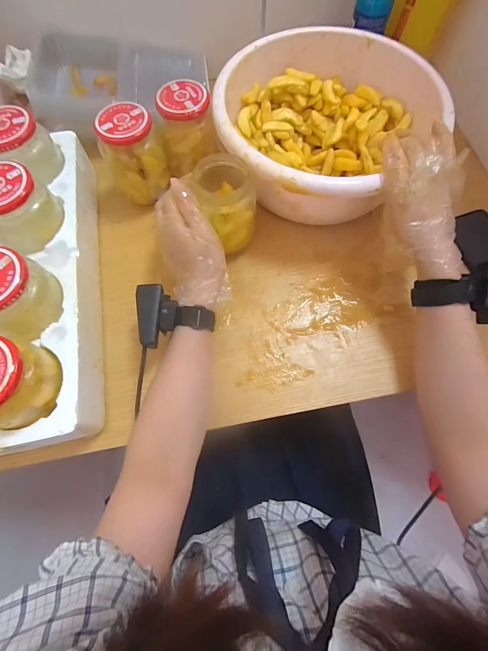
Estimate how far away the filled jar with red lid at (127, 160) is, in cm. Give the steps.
Opposite edges: (113, 103), (152, 204)
True span ≈ 15.3 cm
Span in the image = √((152 − 113)² + (204 − 103)²) = 108 px
Focal length ≈ 310 px
Distance from the camera = focal length × true span ÷ span in the image = 310 × 15.3 ÷ 108 = 43.9 cm
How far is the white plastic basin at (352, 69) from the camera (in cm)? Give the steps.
Opposite edges: (214, 124), (454, 124)
True span ≈ 33.7 cm
Span in the image = 454 − 214 = 240 px
Distance from the camera = focal length × true span ÷ span in the image = 310 × 33.7 ÷ 240 = 43.5 cm
